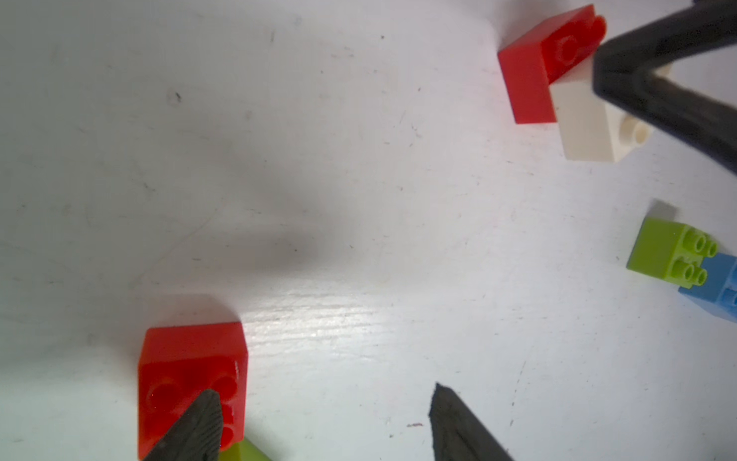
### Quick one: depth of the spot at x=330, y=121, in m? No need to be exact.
0.12 meters

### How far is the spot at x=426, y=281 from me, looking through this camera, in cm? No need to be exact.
16 centimeters

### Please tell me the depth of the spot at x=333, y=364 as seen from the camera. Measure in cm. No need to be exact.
14 centimeters

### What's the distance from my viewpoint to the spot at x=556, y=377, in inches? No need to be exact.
8 inches

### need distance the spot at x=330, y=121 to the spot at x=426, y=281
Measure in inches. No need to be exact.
3 inches

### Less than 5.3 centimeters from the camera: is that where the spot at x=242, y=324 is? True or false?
False

